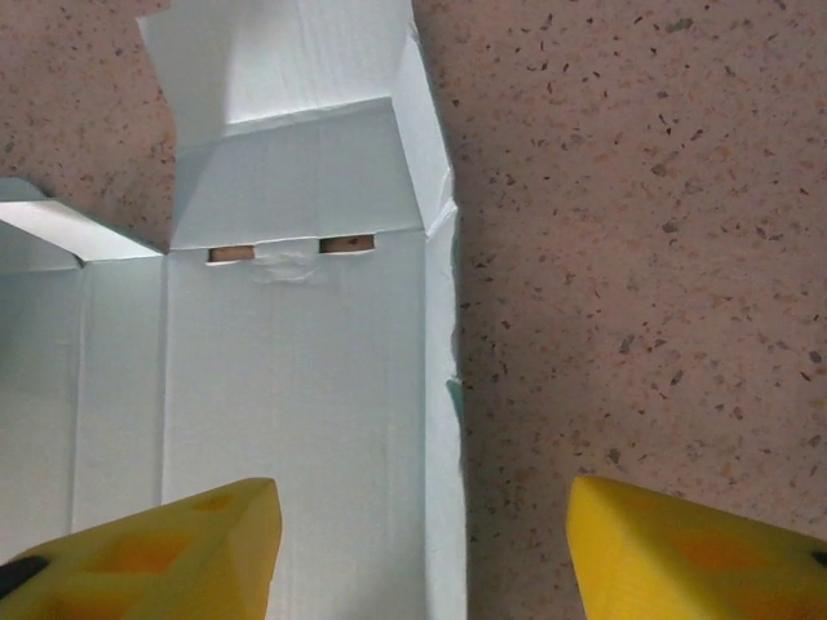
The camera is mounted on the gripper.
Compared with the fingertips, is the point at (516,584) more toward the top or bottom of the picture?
bottom
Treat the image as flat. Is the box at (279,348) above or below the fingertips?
above
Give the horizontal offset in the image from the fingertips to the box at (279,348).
left: 4.8 centimeters
